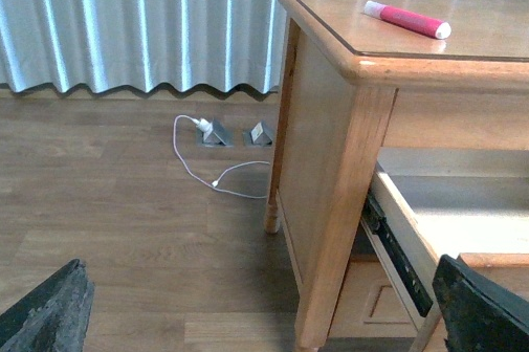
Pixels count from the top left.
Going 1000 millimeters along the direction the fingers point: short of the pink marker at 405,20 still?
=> No
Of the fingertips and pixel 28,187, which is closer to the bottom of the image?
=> The fingertips
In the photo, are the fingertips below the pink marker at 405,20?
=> Yes
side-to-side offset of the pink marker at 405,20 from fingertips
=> Right: 0.194 meters
